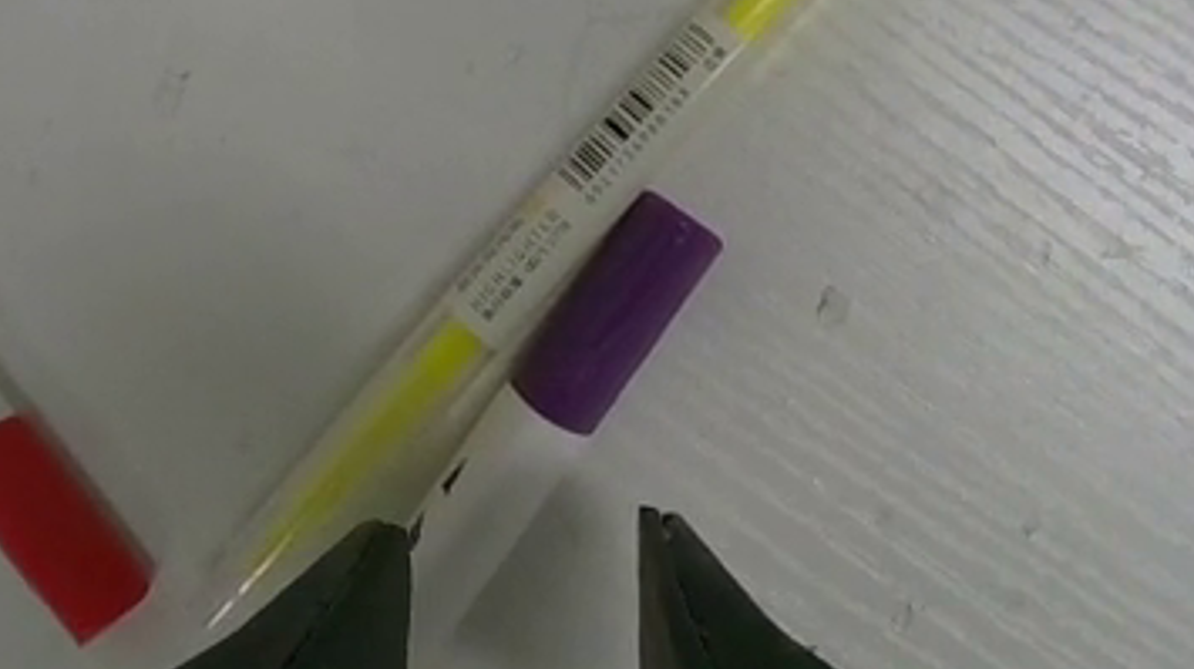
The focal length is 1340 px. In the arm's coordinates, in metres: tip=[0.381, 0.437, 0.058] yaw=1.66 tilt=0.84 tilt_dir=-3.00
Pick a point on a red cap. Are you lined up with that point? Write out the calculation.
Red cap: pixel (11, 479)
Going straight down, the gripper lands at: (542, 510)
Error right in the picture ≈ -0.070 m
Error up in the picture ≈ 0.005 m
Picture right, in the arm's axes = (cos(yaw), sin(yaw)) = (cos(1.66), sin(1.66)) = (-0.089, 0.996)
Picture up, in the arm's axes = (-sin(yaw), cos(yaw)) = (-0.996, -0.089)
Move = error right × picture right + error up × picture up = -0.070 × (-0.089, 0.996) + 0.005 × (-0.996, -0.089) = (0.001, -0.070) m
Target = tip + move = (0.381, 0.437) + (0.001, -0.070) = (0.382, 0.367) m
Length of the move = √(0.001² + (-0.070)²) = 0.070 m
Lined up (within 0.02 m)? 0.070 ≥ 0.02, so no
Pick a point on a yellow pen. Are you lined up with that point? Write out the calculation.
Yellow pen: pixel (438, 378)
Going straight down, the gripper lands at: (542, 510)
Error right in the picture ≈ -0.013 m
Error up in the picture ≈ 0.018 m
Picture right, in the arm's axes = (cos(yaw), sin(yaw)) = (cos(1.66), sin(1.66)) = (-0.089, 0.996)
Picture up, in the arm's axes = (-sin(yaw), cos(yaw)) = (-0.996, -0.089)
Move = error right × picture right + error up × picture up = -0.013 × (-0.089, 0.996) + 0.018 × (-0.996, -0.089) = (-0.017, -0.015) m
Target = tip + move = (0.381, 0.437) + (-0.017, -0.015) = (0.364, 0.422) m
Length of the move = √((-0.017)² + (-0.015)²) = 0.023 m
Lined up (within 0.02 m)? 0.023 ≥ 0.02, so no
